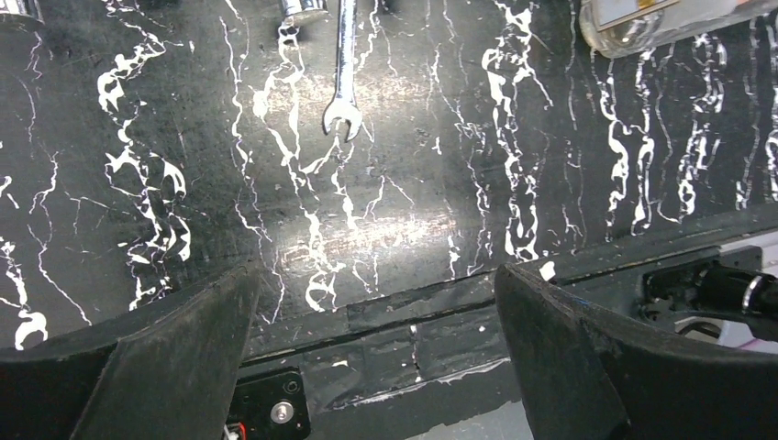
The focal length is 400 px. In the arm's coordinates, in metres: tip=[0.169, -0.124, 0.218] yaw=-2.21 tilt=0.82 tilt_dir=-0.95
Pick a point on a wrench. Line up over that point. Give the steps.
Wrench: at (341, 109)
Where the gripper would land: (305, 219)
Error right in the image ≈ 0.031 m
Error up in the image ≈ 0.094 m
Image right, in the arm's axes = (cos(yaw), sin(yaw)) = (cos(-2.21), sin(-2.21)) = (-0.597, -0.803)
Image up, in the arm's axes = (-sin(yaw), cos(yaw)) = (0.803, -0.597)
Move = error right × image right + error up × image up = 0.031 × (-0.597, -0.803) + 0.094 × (0.803, -0.597) = (0.057, -0.081) m
Target = tip + move = (0.169, -0.124) + (0.057, -0.081) = (0.226, -0.205) m
Distance to move = √(0.057² + (-0.081)²) = 0.099 m
Lined up already (within 0.02 m)? 0.099 ≥ 0.02, so no
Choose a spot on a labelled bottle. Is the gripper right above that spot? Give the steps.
Labelled bottle: at (627, 27)
Where the gripper would land: (305, 219)
Error right in the image ≈ 0.286 m
Error up in the image ≈ 0.175 m
Image right, in the arm's axes = (cos(yaw), sin(yaw)) = (cos(-2.21), sin(-2.21)) = (-0.597, -0.803)
Image up, in the arm's axes = (-sin(yaw), cos(yaw)) = (0.803, -0.597)
Move = error right × image right + error up × image up = 0.286 × (-0.597, -0.803) + 0.175 × (0.803, -0.597) = (-0.030, -0.334) m
Target = tip + move = (0.169, -0.124) + (-0.030, -0.334) = (0.139, -0.458) m
Distance to move = √((-0.030)² + (-0.334)²) = 0.335 m
Lined up (within 0.02 m)? 0.335 ≥ 0.02, so no
